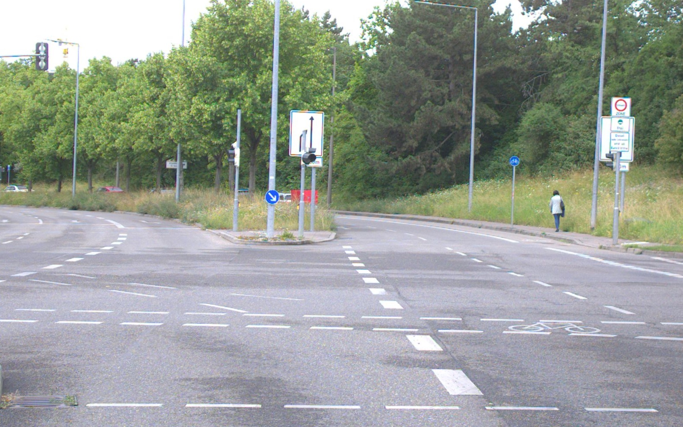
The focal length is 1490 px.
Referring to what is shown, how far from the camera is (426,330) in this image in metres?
16.2

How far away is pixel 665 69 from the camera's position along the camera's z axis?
7985cm

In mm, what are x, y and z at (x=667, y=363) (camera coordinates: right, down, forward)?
(2906, 1326, 13301)

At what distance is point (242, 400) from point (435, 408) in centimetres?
141

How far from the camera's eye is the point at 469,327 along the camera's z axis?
16.7m

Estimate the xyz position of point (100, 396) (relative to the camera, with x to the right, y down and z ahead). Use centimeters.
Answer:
(-173, 131, 1073)

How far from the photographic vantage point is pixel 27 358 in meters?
12.8

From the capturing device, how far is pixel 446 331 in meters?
16.3

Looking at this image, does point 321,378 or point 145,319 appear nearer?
point 321,378

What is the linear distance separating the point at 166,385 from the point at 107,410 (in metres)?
1.18

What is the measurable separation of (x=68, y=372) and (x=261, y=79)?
5030cm

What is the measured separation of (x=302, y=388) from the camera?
11225 millimetres

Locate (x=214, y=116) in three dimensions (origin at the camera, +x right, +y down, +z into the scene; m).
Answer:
(-5.15, -3.89, 60.54)

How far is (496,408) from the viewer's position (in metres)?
10.3

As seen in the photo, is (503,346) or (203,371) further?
(503,346)

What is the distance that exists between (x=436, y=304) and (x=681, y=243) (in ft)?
82.4

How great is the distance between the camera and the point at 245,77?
203ft

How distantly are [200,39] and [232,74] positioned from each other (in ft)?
35.6

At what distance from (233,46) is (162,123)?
15826 millimetres

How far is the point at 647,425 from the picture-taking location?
9722mm

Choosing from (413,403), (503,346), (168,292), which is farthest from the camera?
(168,292)

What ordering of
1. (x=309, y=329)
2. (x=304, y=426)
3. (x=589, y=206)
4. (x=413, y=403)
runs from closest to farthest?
(x=304, y=426), (x=413, y=403), (x=309, y=329), (x=589, y=206)

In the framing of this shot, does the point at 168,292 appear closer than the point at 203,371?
No
